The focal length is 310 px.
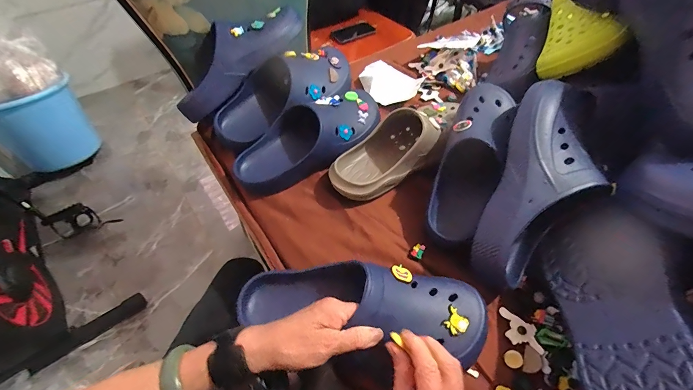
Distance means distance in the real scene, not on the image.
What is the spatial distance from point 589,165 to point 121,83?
1990 mm

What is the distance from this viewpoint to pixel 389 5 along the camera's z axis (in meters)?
1.218

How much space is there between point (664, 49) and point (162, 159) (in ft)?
5.072

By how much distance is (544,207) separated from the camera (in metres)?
0.356

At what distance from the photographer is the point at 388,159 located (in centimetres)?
55.8

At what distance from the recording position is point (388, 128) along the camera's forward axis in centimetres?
57.1

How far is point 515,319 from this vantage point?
39.7cm

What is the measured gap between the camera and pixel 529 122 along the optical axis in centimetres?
39.1

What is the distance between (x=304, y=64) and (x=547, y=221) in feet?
1.551

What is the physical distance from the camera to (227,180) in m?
0.525

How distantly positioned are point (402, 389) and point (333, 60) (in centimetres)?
56.0

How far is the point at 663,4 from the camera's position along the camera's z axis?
1.181ft

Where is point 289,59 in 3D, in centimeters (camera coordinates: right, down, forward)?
(-10.3, -24.4, 55.6)

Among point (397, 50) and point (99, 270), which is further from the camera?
point (99, 270)

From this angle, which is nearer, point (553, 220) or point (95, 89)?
point (553, 220)

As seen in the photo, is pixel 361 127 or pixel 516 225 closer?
pixel 516 225

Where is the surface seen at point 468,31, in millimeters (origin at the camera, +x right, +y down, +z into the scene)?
(309, -414, 782)

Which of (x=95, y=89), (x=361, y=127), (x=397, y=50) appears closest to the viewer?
(x=361, y=127)

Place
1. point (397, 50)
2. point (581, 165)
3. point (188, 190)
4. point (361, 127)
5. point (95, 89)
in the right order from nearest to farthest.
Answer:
point (581, 165) < point (361, 127) < point (397, 50) < point (188, 190) < point (95, 89)

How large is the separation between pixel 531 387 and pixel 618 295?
0.473ft

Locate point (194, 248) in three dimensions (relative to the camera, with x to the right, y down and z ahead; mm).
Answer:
(-546, 191, 1112)

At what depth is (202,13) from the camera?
0.547 m

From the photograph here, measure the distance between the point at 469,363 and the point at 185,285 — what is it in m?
0.986
